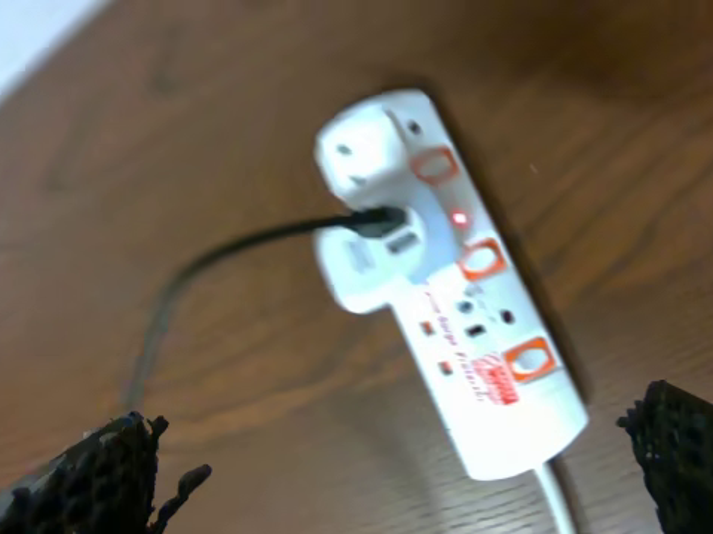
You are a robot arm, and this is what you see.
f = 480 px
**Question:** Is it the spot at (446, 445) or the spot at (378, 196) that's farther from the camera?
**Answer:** The spot at (446, 445) sits farther back.

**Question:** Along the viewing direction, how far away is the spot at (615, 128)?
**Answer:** Around 9.3 inches.

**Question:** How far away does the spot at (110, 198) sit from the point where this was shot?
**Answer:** 14.9 inches from the camera.

